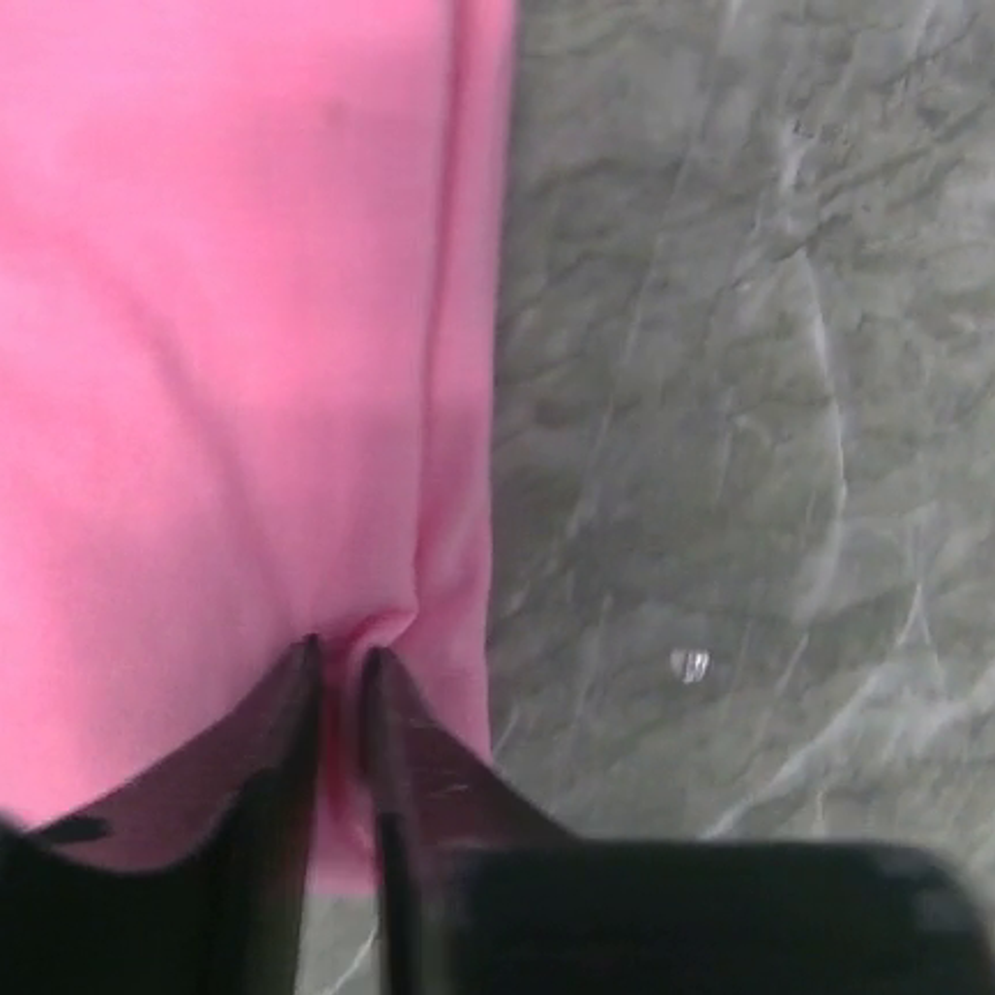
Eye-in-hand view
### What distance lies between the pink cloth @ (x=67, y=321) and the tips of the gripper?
The fingertips are 7.2 cm from the pink cloth @ (x=67, y=321).

